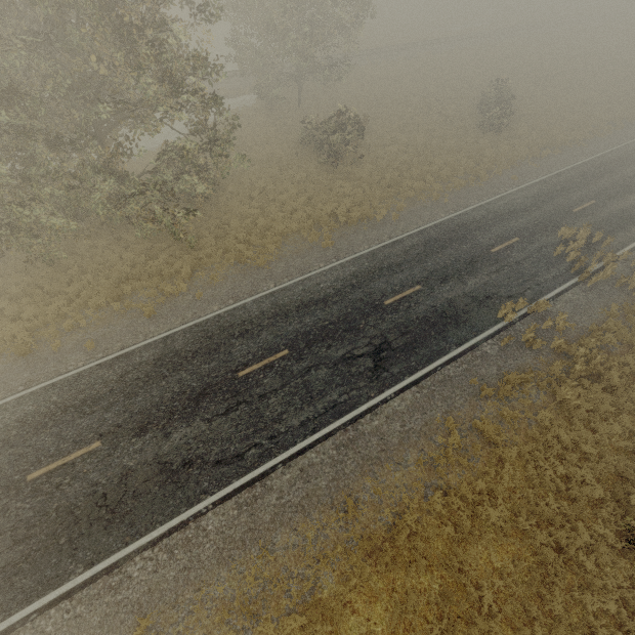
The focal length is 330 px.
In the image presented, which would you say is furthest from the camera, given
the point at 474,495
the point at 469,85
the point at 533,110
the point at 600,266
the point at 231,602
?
the point at 469,85

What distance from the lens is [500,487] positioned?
10.5 meters

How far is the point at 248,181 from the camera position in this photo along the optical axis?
22.3m

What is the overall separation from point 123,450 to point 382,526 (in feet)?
29.4

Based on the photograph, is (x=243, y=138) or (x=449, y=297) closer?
(x=449, y=297)

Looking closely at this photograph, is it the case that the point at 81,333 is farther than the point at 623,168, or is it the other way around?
the point at 623,168

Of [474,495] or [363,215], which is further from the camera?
[363,215]

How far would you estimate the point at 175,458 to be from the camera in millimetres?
11072

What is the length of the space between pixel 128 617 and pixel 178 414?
557 cm

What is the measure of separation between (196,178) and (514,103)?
32.1 metres

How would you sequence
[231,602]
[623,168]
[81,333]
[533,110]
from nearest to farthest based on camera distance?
[231,602]
[81,333]
[623,168]
[533,110]

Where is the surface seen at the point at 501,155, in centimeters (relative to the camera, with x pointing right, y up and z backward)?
(1400, 1238, -2520)

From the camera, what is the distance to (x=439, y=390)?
13055 millimetres

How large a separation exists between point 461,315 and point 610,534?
28.6 feet

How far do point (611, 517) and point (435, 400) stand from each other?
6102mm

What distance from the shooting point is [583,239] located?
18.8 m

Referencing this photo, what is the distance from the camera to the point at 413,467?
11.2 meters

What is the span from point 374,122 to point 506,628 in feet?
106

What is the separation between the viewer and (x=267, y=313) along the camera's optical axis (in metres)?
15.1

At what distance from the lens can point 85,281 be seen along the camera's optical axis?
16395 millimetres

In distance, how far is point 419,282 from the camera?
16438mm

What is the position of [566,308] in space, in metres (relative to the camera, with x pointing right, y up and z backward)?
(11.95, 0.42, -15.84)
